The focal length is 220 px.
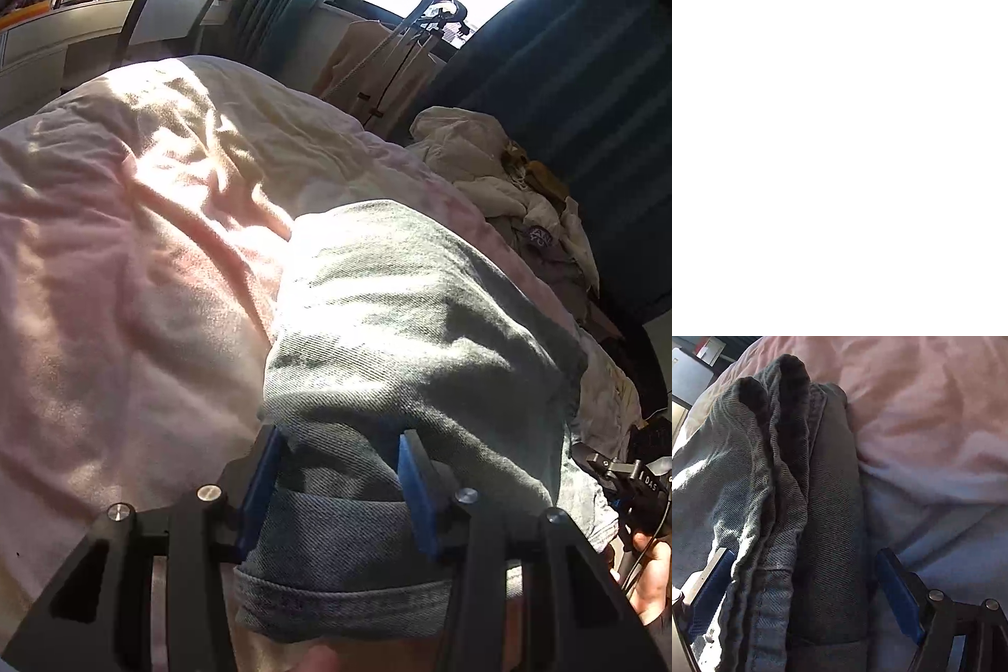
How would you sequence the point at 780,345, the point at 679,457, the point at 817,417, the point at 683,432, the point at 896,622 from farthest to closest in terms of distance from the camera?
the point at 683,432, the point at 780,345, the point at 679,457, the point at 817,417, the point at 896,622

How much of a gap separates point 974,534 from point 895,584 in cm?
5.1

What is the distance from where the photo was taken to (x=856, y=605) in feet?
0.34

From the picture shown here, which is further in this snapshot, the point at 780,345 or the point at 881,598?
the point at 780,345

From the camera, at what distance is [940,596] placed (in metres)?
0.08

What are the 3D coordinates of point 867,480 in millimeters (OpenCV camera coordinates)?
(18, -15, 142)

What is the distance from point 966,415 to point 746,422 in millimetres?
138

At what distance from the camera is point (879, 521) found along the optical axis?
0.435 feet

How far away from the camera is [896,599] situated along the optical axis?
3.55 inches

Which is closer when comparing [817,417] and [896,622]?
[896,622]

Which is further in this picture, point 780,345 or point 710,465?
point 780,345

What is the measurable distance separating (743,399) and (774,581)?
113 millimetres

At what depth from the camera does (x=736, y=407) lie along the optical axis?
118 millimetres

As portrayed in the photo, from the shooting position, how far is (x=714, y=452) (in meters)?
0.14

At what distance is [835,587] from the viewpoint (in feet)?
0.34

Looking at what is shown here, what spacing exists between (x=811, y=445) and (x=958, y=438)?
90mm

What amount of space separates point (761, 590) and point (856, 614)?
5.1 centimetres

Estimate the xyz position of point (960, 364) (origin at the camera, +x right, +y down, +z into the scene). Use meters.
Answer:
(0.091, -0.094, 0.111)

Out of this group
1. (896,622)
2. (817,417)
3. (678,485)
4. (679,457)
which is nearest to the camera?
(896,622)

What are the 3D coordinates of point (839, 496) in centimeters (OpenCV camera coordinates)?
(0.0, -0.4, 12.0)

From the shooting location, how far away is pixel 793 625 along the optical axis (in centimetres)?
9.5

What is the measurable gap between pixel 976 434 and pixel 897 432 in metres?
0.05

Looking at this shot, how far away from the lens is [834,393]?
0.16m
